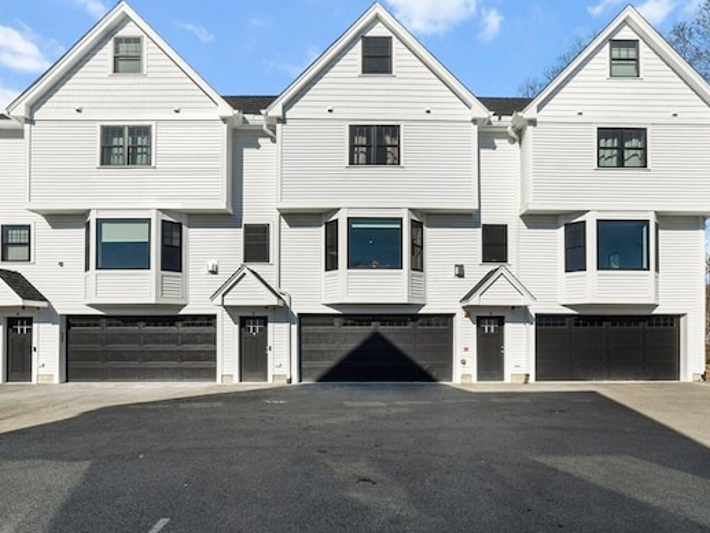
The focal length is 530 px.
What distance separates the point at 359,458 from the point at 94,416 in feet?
20.0

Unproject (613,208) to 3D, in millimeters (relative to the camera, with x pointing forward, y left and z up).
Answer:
(15161, -7557, 1709)

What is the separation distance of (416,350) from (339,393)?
10.7 ft

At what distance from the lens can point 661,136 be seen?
50.2ft

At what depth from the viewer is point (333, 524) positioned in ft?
16.6

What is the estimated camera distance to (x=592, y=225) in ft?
49.6

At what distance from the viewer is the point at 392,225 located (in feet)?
50.3

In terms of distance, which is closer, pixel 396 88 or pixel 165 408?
pixel 165 408

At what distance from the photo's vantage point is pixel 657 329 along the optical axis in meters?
15.8

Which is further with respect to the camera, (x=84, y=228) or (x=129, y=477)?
(x=84, y=228)

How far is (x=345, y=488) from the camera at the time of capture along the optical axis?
6.08 m

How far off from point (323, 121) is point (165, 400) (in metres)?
8.68

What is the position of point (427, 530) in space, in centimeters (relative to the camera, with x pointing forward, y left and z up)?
(491, -68, -246)

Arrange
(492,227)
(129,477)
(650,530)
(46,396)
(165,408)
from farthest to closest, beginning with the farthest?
(492,227)
(46,396)
(165,408)
(129,477)
(650,530)

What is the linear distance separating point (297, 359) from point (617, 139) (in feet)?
38.0

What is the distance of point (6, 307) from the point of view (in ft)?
51.0

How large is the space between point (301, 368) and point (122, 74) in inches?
401

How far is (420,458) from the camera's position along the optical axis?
7324mm

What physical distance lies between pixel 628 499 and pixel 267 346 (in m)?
11.8

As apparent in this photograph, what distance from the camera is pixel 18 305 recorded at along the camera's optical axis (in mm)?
15226

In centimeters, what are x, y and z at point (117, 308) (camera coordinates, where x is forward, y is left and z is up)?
(1592, 697, -123)

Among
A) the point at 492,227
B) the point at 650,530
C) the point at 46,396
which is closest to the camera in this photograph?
the point at 650,530

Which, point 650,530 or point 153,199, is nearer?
point 650,530
